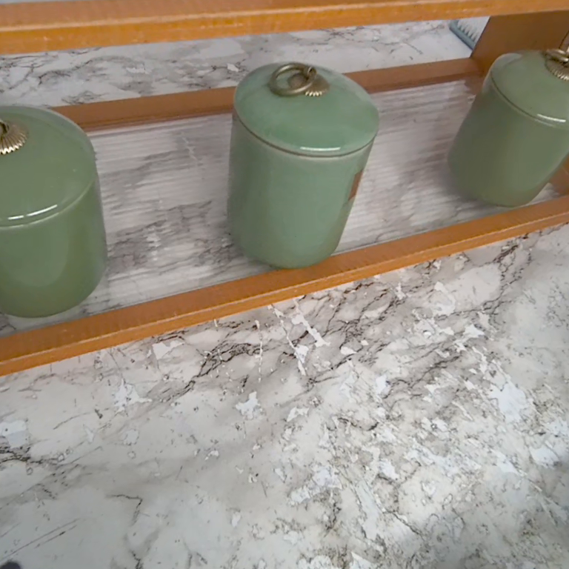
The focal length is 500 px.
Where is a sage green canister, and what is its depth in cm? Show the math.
Location: (535, 111)
Edges: (479, 94), (565, 158)
Apparent size = √((565 - 479)² + (158 - 94)²) = 107 px
True size ≈ 7.1 cm
Depth = focal length · true size / apparent size = 500 · 7.1 / 107 = 33.2 cm
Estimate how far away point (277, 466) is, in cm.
27.2
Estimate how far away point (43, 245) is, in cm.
23.3
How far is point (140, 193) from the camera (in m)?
0.353
